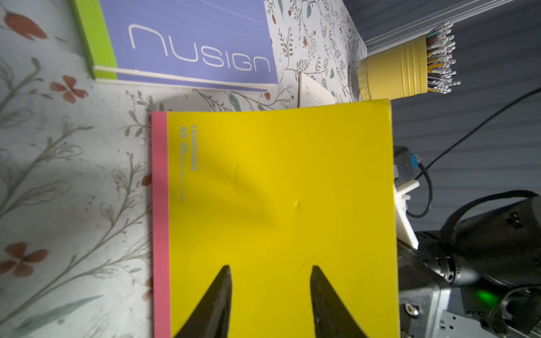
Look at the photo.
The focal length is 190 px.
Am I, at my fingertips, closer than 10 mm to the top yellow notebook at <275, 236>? no
